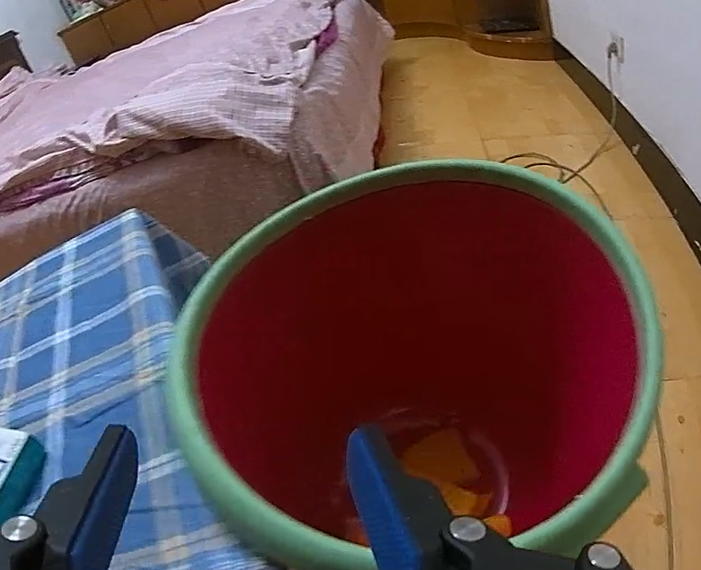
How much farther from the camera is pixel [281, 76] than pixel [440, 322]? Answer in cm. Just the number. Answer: 49.6
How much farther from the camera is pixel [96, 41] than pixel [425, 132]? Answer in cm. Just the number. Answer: 119.9
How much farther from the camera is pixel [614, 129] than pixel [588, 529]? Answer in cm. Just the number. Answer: 129.5
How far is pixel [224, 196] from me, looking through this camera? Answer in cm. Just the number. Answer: 82.0
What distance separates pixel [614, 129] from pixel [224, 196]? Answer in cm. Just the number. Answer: 136.0
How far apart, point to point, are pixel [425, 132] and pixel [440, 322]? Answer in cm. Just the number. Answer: 147.4
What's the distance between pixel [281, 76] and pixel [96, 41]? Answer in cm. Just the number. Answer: 297.7
